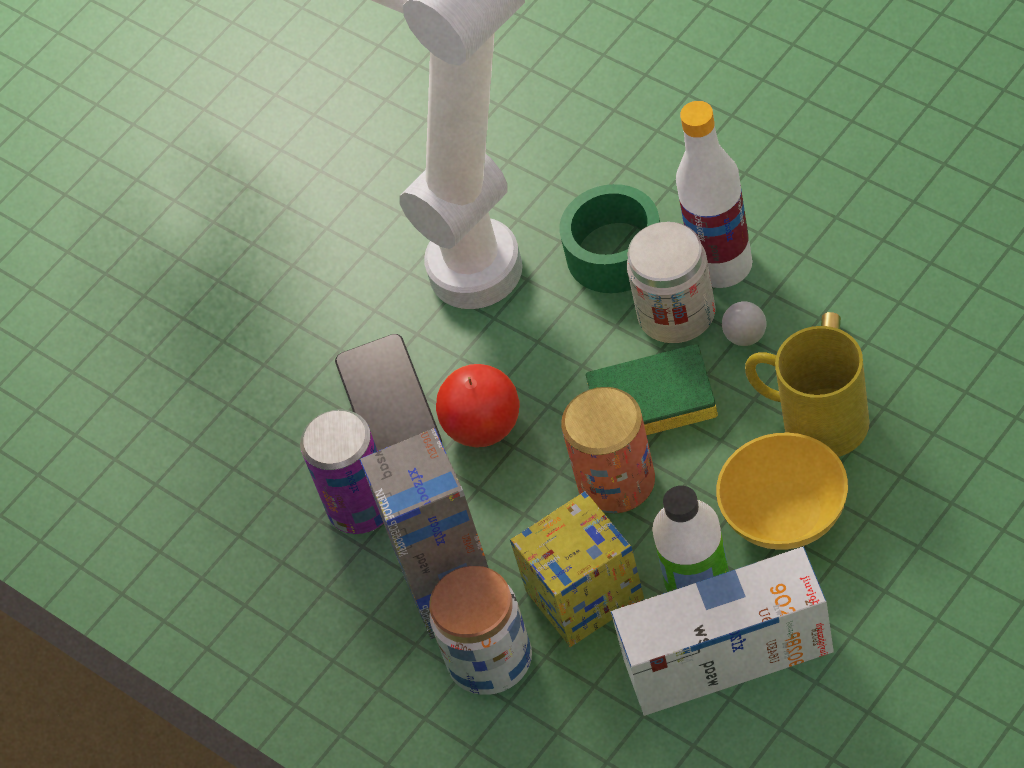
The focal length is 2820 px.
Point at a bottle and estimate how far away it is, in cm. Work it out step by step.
Location: (713, 198)
Edges: (679, 199), (740, 189)
Size in pixels = sqrt((740 - 679)^2 + (199 - 189)^2) = 62 px
Actual size ≈ 5.8 cm
Depth = focal length * actual size / size in pixels = 2820 * 5.8 / 62 = 263.8 cm
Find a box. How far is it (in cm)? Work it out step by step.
Location: (724, 631)
Edges: (625, 664), (824, 597)
Size in pixels = sqrt((824 - 625)^2 + (664 - 597)^2) = 210 px
Actual size ≈ 18.2 cm
Depth = focal length * actual size / size in pixels = 2820 * 18.2 / 210 = 244.4 cm
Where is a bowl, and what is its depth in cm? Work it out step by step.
Location: (782, 490)
Edges: (716, 491), (847, 491)
Size in pixels = 847 - 716 = 131 px
Actual size ≈ 12.0 cm
Depth = focal length * actual size / size in pixels = 2820 * 12.0 / 131 = 258.3 cm
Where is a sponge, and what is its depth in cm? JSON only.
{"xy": [663, 387], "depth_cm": 267.7}
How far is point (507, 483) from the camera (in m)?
2.67
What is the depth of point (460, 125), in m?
2.55
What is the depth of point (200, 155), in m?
2.97
